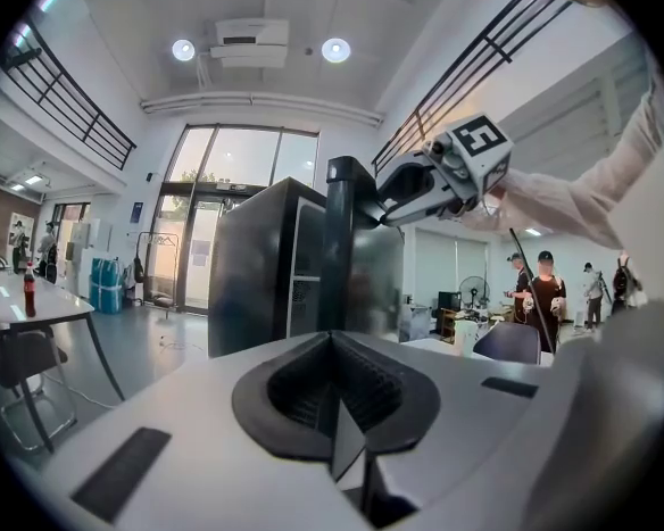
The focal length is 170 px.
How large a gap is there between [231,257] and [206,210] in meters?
3.71

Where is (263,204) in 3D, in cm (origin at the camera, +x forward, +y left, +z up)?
(24.9, 10.9, 9.6)

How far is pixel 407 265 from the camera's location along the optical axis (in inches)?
143.96

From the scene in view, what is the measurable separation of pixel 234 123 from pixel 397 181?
5007 mm

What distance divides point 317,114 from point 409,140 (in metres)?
2.45

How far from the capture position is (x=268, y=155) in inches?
128.17

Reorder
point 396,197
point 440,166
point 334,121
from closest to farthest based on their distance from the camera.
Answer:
point 440,166, point 396,197, point 334,121

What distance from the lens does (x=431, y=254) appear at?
12.704 ft

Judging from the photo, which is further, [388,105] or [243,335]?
[388,105]

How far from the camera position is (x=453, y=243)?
4.05m

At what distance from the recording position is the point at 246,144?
124.10 inches

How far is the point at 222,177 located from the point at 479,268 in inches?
284.75

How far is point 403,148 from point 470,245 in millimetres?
3676

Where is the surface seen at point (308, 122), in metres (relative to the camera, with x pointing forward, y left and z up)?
(3.178, 0.541, 3.313)

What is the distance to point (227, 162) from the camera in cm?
306.9

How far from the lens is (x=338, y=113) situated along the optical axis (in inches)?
121.53

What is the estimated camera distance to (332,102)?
9.429 ft

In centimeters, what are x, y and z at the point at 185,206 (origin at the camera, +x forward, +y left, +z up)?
(285.5, 312.9, 120.0)

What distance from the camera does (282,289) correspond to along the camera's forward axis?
0.694ft

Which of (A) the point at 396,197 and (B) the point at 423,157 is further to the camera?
(A) the point at 396,197

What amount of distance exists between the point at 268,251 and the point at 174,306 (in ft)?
12.88

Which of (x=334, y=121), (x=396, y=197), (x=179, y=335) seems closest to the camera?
(x=396, y=197)

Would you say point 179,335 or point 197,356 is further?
point 179,335
